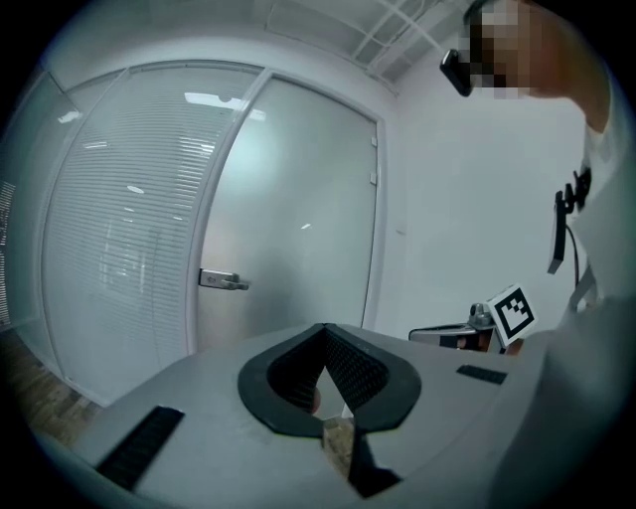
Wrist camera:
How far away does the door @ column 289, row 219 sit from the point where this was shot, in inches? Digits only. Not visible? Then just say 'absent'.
26.6

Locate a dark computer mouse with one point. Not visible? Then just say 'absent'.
absent

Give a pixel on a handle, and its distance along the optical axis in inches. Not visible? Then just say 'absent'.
column 220, row 280, 21.9 inches

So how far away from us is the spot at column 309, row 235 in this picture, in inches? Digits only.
28.2

